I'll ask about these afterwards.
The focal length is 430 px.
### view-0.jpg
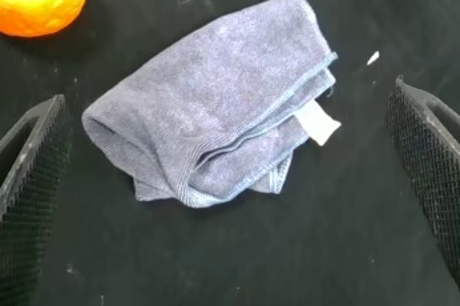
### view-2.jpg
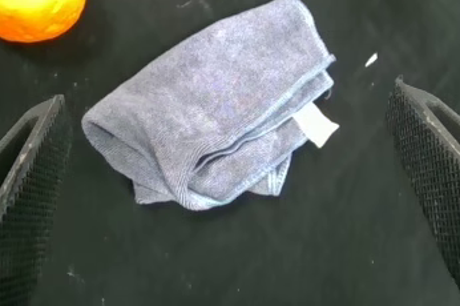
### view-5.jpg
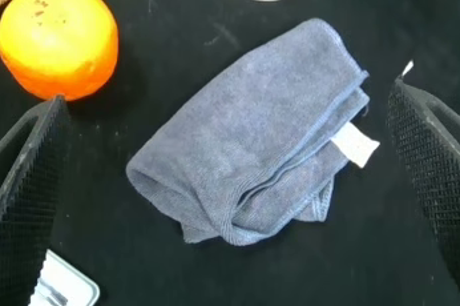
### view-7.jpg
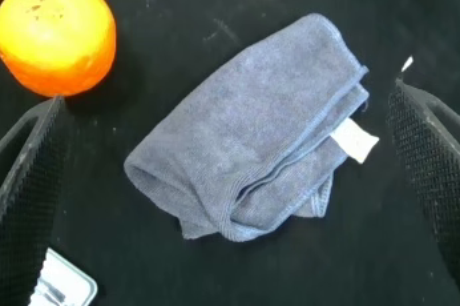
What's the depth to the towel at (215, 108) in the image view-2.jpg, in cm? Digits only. 28.2
